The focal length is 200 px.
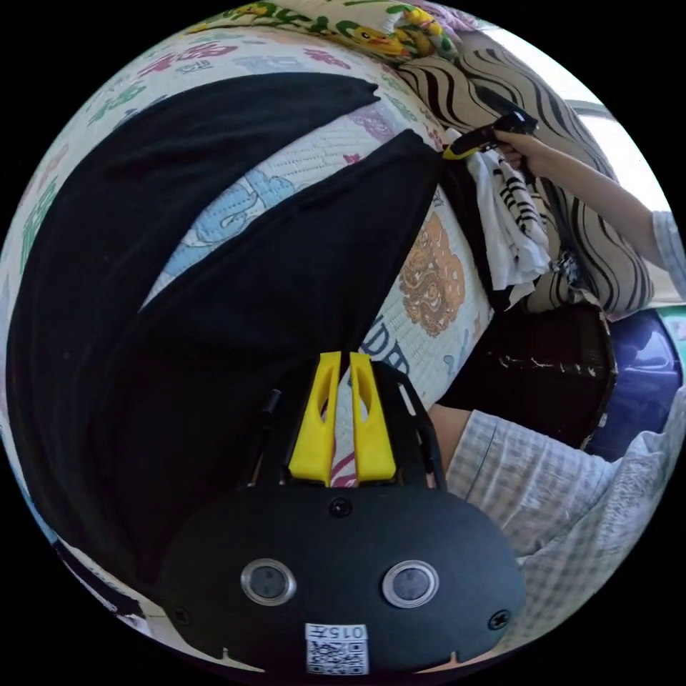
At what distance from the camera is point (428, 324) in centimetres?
24.7

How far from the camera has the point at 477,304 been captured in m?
0.343

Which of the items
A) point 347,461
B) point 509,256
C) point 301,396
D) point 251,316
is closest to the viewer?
point 301,396

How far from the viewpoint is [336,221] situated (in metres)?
0.169

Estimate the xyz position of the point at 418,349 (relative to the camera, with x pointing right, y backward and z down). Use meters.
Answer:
(0.088, -0.237, 0.000)

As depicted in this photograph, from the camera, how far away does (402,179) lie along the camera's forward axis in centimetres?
20.3

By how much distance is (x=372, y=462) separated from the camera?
0.064 metres

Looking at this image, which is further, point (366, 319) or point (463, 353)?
point (463, 353)

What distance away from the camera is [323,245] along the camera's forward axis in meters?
0.164

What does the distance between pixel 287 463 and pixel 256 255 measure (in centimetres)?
14.0

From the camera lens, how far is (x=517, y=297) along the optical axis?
1.293ft

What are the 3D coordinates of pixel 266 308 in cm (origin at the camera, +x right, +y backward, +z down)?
(-6.1, -14.3, -3.1)

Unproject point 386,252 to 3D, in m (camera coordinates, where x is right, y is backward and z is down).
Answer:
(0.043, -0.199, -0.105)

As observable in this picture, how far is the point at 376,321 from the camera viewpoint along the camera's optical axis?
19.9cm

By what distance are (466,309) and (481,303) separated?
9.0 cm

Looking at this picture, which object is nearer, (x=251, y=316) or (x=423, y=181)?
(x=251, y=316)

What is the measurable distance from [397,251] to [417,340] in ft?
0.351

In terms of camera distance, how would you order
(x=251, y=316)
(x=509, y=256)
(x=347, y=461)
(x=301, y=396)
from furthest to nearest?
(x=509, y=256), (x=347, y=461), (x=251, y=316), (x=301, y=396)

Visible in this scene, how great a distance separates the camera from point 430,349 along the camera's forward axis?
0.823 ft

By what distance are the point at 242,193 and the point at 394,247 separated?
160 mm

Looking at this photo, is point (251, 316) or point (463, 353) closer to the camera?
point (251, 316)

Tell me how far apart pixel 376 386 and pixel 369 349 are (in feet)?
0.337

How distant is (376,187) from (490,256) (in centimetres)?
25.5
